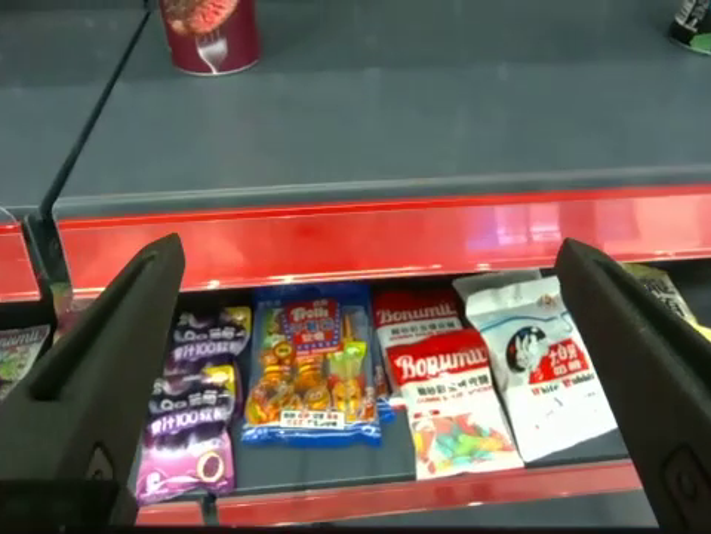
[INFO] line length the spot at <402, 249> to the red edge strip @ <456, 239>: 0.03 meters
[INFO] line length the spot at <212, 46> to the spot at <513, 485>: 0.55 meters
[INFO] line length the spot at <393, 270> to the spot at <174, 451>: 0.43 meters
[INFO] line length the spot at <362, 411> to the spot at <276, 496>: 0.13 meters
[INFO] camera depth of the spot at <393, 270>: 0.25 meters
